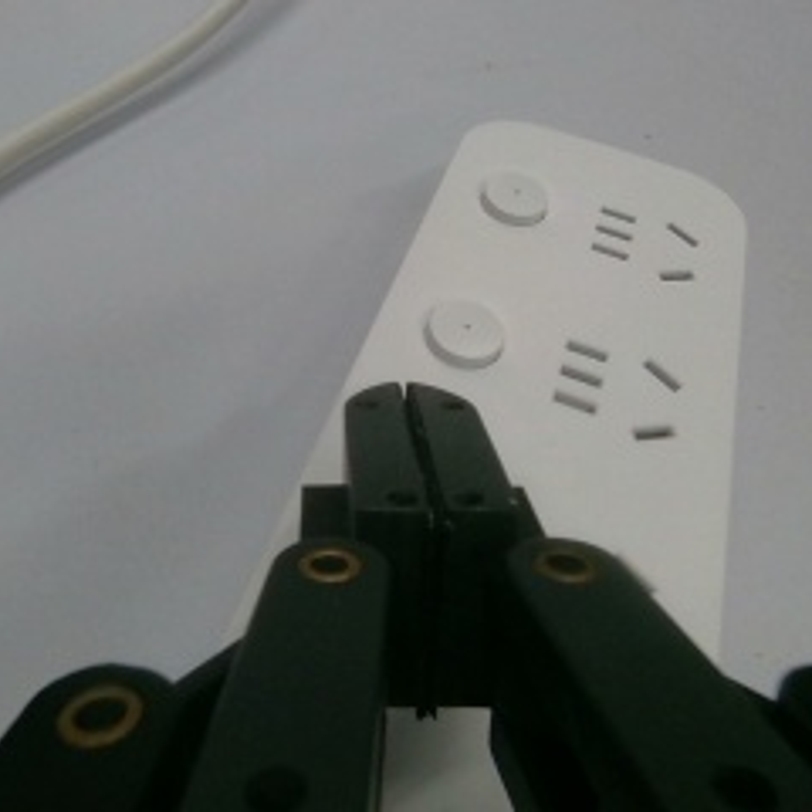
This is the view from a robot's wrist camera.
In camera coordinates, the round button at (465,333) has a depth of 14 cm.
